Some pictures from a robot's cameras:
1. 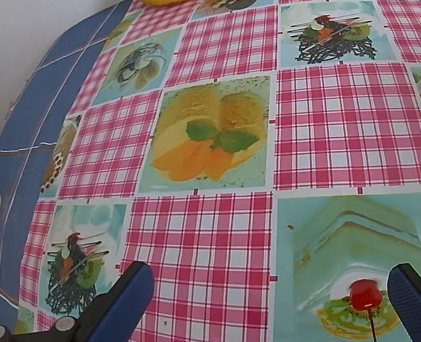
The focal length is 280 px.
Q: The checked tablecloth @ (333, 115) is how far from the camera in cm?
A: 21.0
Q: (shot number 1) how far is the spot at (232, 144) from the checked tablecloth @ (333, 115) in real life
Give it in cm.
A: 8.7
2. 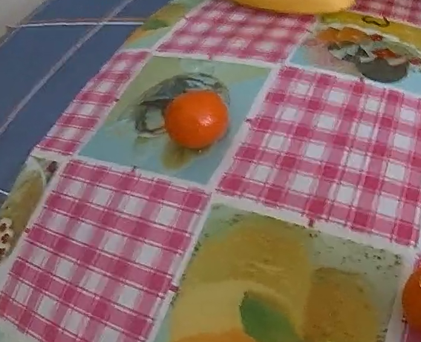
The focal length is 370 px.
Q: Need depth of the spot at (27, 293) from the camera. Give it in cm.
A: 21.7
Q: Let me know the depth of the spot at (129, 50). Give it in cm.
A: 35.3
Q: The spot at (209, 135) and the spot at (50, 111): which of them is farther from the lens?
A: spot at (50, 111)
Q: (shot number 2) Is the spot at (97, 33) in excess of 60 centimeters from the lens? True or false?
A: False
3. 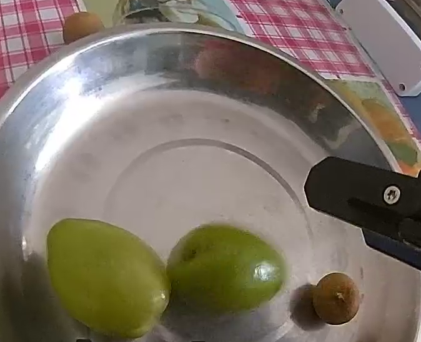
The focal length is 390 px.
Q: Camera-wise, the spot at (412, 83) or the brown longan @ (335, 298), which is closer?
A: brown longan @ (335, 298)
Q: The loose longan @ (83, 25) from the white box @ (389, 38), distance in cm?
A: 27.7
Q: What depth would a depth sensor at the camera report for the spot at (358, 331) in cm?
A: 18.8
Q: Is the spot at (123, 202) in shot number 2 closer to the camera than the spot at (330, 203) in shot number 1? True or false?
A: False
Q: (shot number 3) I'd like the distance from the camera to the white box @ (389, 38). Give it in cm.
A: 32.9
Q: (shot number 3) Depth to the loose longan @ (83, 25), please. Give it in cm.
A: 20.8
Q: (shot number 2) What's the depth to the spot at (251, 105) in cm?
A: 26.8
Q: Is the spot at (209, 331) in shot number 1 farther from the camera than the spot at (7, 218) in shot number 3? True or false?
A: True
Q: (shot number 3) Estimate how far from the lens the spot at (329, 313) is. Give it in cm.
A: 17.6
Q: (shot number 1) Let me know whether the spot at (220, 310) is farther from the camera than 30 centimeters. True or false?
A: False
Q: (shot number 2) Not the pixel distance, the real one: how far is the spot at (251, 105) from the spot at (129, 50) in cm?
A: 15.9
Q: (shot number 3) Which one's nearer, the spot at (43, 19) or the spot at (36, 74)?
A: spot at (36, 74)
